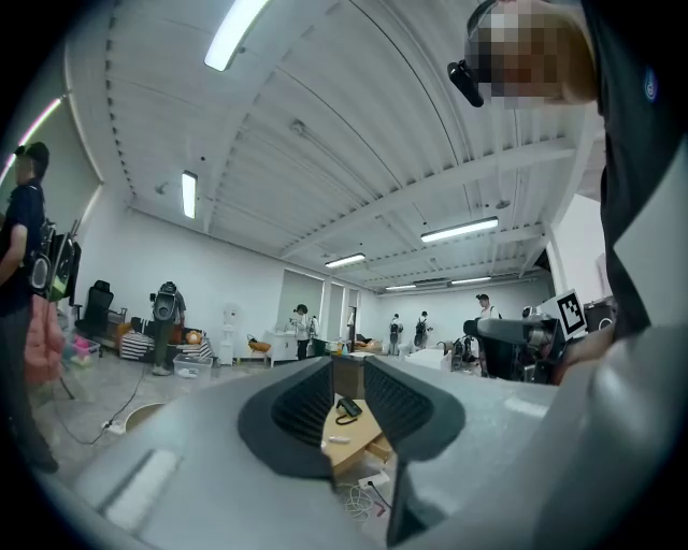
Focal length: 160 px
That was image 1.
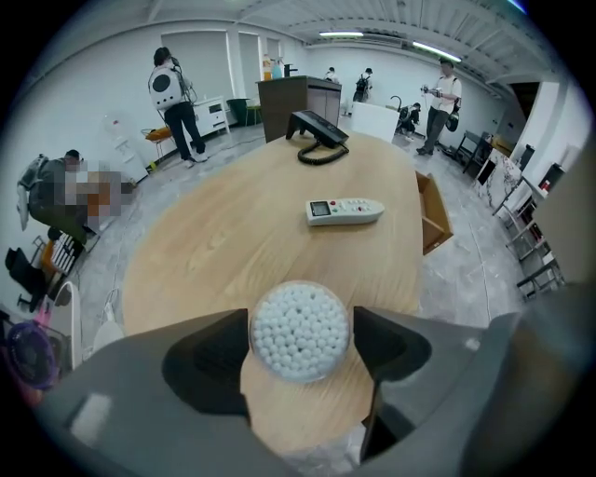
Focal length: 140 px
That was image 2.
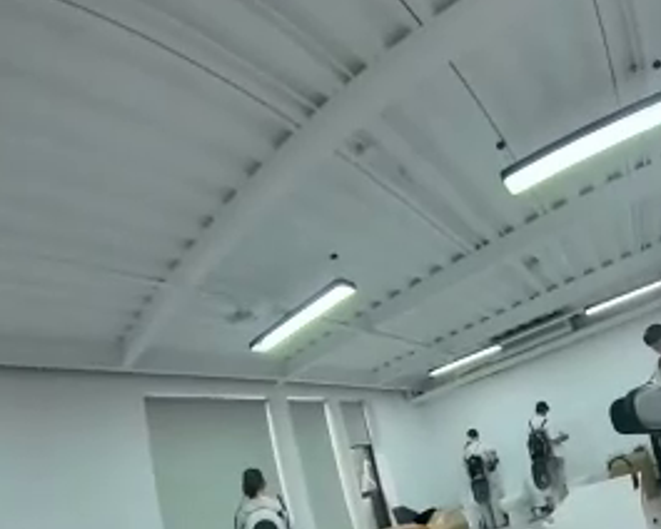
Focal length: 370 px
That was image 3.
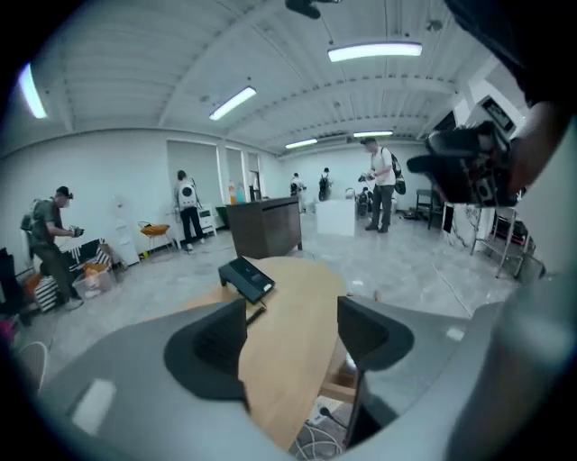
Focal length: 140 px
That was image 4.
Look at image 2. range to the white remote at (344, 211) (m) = 0.19
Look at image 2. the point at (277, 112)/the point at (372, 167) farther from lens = point at (277, 112)
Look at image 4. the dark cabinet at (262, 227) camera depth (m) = 1.14
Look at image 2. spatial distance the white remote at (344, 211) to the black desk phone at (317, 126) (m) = 0.37
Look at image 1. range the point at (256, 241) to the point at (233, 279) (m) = 1.06
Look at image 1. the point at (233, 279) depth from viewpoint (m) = 3.24
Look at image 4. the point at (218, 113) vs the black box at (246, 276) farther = point at (218, 113)
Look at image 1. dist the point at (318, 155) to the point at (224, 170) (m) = 1.28
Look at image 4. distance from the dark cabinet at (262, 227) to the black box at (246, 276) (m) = 0.71
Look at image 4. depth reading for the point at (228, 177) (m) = 3.79
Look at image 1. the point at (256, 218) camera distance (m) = 2.69
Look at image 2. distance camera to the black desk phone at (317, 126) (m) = 0.37
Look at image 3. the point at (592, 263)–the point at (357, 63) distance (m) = 3.34
